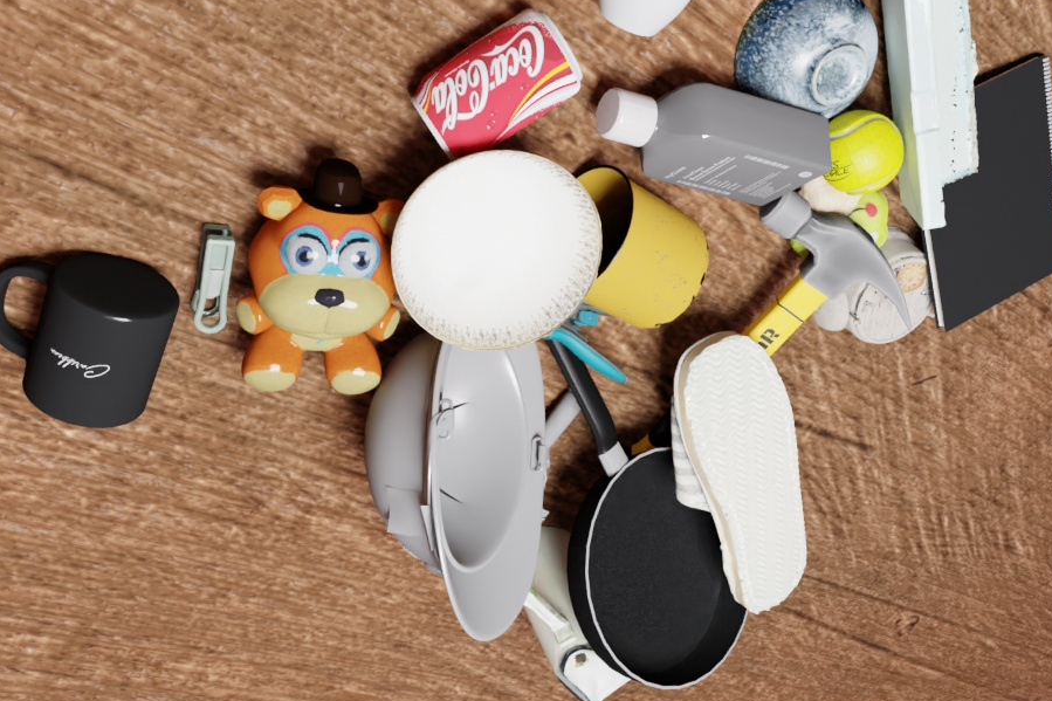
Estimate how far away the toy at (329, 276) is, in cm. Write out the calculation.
Opposite edges: (336, 157), (337, 392)
True size parallel to the image plane ≈ 16.2 cm
Apparent size = √((337 − 336)² + (392 − 157)²) = 235 px
Focal length ≈ 1070 px
Depth = focal length × true size / apparent size = 1070 × 16.2 / 235 = 73.8 cm
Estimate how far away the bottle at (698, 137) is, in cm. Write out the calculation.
Opposite edges: (595, 110), (828, 171)
True size parallel to the image plane ≈ 17.8 cm
Apparent size = √((828 − 595)² + (171 − 110)²) = 241 px
Depth = focal length × true size / apparent size = 1070 × 17.8 / 241 = 79.0 cm
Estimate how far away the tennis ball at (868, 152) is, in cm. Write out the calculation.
Opposite edges: (862, 109), (862, 194)
True size parallel to the image plane ≈ 6.6 cm
Apparent size = 194 − 109 = 85 px
Depth = focal length × true size / apparent size = 1070 × 6.6 / 85 = 83.1 cm
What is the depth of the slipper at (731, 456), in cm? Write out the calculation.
Opposite edges: (724, 331), (750, 612)
True size parallel to the image plane ≈ 24.6 cm
Apparent size = √((750 − 724)² + (612 − 331)²) = 282 px
Depth = focal length × true size / apparent size = 1070 × 24.6 / 282 = 93.3 cm
